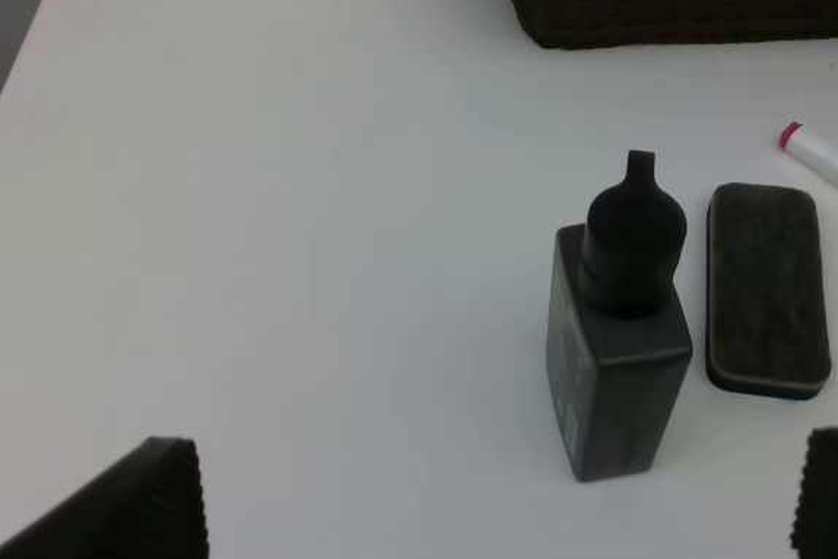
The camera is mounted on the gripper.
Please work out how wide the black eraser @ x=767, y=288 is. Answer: A grasp on the black eraser @ x=767, y=288 requires a jaw opening of about 5.2 cm.
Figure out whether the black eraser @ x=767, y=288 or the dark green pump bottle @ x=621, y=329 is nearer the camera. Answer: Of the dark green pump bottle @ x=621, y=329 and the black eraser @ x=767, y=288, the shallower in depth is the dark green pump bottle.
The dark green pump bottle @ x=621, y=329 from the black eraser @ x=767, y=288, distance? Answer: The black eraser @ x=767, y=288 lies at a distance from the dark green pump bottle @ x=621, y=329 of about 13.7 cm.
